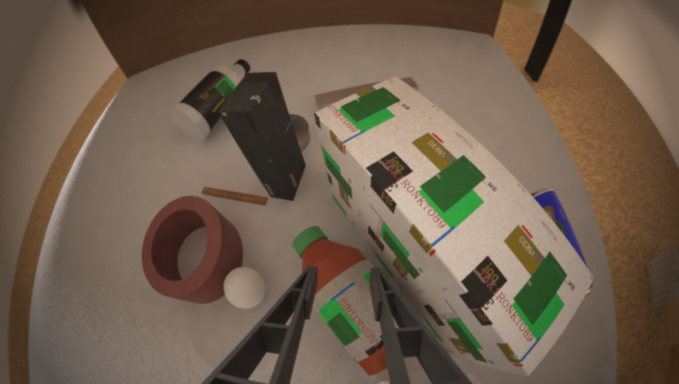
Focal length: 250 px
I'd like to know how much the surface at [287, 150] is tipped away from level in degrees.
90 deg
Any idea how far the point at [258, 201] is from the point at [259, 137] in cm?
11.1 cm
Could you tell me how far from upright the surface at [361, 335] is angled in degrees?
65 deg
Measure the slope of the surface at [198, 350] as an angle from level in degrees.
0 deg
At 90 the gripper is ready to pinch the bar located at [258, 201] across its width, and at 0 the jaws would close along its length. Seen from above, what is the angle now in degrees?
10 deg
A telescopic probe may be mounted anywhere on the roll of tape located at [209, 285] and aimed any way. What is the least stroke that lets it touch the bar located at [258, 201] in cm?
2.3 cm
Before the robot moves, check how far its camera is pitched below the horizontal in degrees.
60 deg
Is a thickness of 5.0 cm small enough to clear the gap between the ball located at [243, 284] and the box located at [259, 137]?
yes
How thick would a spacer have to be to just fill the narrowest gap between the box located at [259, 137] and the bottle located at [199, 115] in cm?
13.2 cm
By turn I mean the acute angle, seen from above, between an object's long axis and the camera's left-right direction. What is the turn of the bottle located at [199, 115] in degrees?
67 deg
